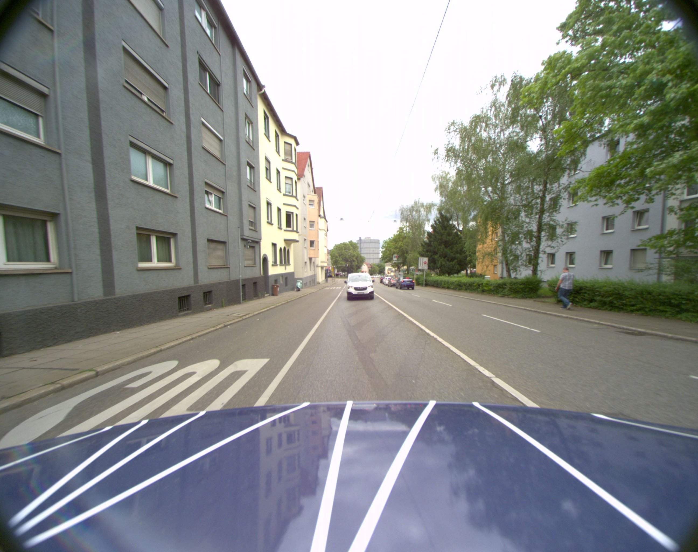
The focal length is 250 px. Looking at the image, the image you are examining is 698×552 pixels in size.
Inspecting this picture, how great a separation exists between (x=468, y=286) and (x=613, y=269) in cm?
1006

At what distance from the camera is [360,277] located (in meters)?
18.0

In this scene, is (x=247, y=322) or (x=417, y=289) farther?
(x=417, y=289)

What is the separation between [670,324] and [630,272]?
14006mm

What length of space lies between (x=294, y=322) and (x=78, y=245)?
6064 millimetres

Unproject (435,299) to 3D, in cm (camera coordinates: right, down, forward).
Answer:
(580, 138, 1674)

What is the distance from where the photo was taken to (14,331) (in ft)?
15.2

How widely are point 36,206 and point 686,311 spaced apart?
1743cm

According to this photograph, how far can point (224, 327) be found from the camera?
825cm

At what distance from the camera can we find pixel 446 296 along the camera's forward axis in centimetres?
1904

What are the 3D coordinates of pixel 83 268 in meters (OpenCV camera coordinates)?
(-6.46, -0.24, 5.92)

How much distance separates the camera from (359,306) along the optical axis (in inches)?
499

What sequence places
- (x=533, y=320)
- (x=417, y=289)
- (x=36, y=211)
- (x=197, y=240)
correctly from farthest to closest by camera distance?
(x=417, y=289) → (x=197, y=240) → (x=533, y=320) → (x=36, y=211)

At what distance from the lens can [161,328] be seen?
7.80 metres

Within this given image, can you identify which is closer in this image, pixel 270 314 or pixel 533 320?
pixel 533 320

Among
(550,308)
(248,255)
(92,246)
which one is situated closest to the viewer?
(92,246)

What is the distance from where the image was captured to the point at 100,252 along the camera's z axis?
249 inches

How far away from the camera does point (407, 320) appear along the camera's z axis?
28.1ft

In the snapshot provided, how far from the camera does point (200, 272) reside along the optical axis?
10.5 meters

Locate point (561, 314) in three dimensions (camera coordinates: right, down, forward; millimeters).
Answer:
(8683, 1470, 10095)

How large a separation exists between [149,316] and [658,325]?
16.0m

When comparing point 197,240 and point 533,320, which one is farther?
point 197,240

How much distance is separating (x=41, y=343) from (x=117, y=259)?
2528 mm
